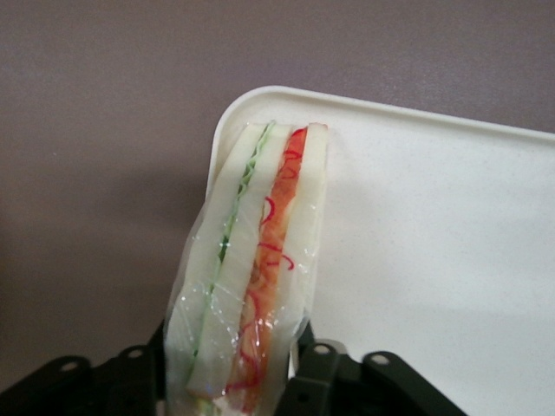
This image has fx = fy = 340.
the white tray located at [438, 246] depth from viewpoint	199 millimetres
